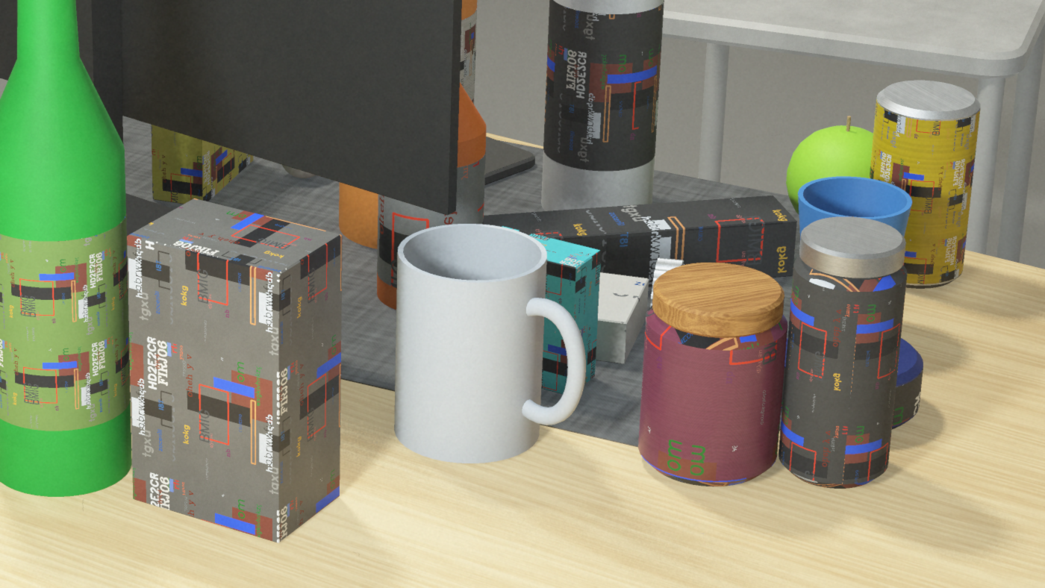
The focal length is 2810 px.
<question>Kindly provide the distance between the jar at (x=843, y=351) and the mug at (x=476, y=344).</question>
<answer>0.20 m</answer>
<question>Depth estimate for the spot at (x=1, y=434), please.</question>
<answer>1.52 m</answer>
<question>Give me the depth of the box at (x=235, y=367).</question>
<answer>1.45 m</answer>
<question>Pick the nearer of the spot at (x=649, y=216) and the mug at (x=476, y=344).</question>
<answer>The mug at (x=476, y=344)</answer>
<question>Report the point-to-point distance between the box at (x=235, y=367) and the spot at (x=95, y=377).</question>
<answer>0.09 m</answer>
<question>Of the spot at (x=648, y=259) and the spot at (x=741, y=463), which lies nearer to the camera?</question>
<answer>The spot at (x=741, y=463)</answer>
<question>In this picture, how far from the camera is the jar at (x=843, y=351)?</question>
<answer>1.52 m</answer>
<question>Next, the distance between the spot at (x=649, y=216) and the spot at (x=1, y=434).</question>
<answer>0.48 m</answer>
